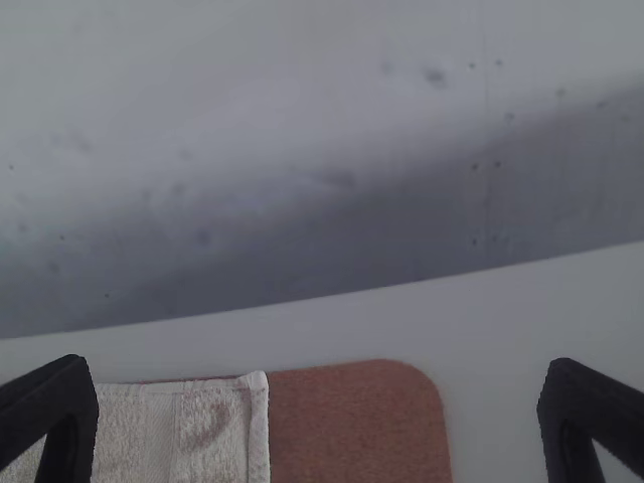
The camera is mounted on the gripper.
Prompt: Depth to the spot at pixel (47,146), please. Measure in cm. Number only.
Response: 62.4

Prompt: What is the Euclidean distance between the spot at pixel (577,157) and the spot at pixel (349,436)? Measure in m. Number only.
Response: 0.559

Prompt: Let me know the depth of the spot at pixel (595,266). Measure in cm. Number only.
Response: 39.0

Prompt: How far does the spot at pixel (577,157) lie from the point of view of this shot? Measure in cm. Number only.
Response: 70.4

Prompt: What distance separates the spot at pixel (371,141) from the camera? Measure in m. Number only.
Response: 0.679

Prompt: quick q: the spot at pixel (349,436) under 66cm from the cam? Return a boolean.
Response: true

